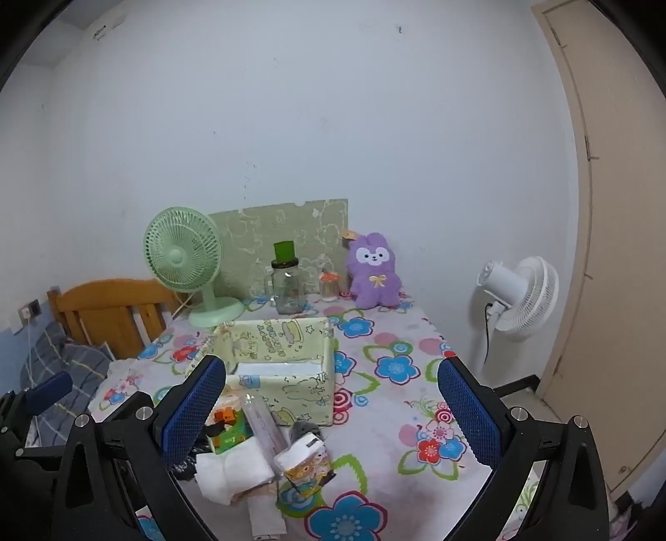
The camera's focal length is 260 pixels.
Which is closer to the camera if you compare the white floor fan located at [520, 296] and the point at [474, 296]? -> The white floor fan located at [520, 296].
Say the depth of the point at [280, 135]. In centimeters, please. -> Around 64.2 centimeters.
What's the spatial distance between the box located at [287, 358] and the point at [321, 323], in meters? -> Around 0.092 meters.
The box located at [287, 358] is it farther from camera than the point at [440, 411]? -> Yes.
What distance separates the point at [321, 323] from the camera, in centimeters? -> Around 42.7 centimeters.
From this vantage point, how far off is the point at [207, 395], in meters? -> Around 0.086 meters.
